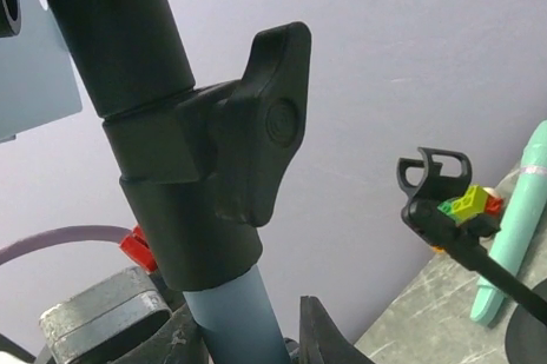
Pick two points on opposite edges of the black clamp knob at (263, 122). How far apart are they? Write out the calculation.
Physical span ~ 2.0 cm
Opposite edges: (211, 119), (304, 126)
Apparent span = sqrt((304 - 211)**2 + (126 - 119)**2) = 93 px
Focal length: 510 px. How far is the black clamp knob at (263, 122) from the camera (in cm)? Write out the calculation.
Depth = focal length * physical span / apparent span = 510 * 2.0 / 93 = 11.0 cm
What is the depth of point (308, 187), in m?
0.674
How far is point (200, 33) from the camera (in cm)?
59.6
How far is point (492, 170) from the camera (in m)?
0.674
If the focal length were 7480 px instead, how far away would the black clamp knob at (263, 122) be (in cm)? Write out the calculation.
Depth = focal length * physical span / apparent span = 7480 * 2.0 / 93 = 160.9 cm
